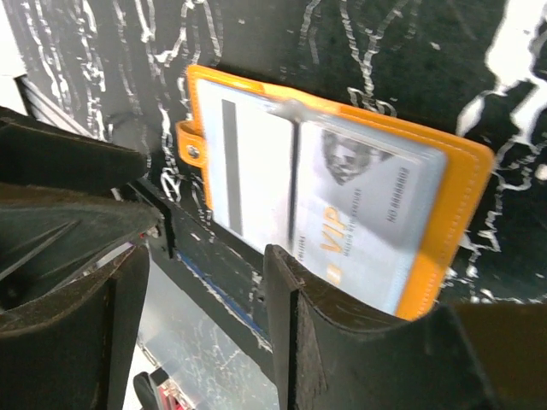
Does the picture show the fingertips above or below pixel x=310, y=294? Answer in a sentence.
In the picture, the fingertips are above pixel x=310, y=294.
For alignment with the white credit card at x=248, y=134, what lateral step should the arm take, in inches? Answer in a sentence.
The left-right offset of the white credit card at x=248, y=134 with respect to the end effector is 0.9 in right.
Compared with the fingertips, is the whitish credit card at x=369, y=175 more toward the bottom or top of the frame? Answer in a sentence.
The whitish credit card at x=369, y=175 is closer to the top edge than the fingertips.
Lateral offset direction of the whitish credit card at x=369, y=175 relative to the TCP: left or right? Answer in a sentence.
To line up with the whitish credit card at x=369, y=175, the gripper must shift right.
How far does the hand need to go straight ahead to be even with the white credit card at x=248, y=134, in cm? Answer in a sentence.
Looking down the gripper's axis, the fingertips are behind the white credit card at x=248, y=134 by 6.8 cm.
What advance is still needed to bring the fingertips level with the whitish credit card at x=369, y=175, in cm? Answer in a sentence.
Along the tool axis, the whitish credit card at x=369, y=175 sits beyond the tool tip by 2.0 cm.
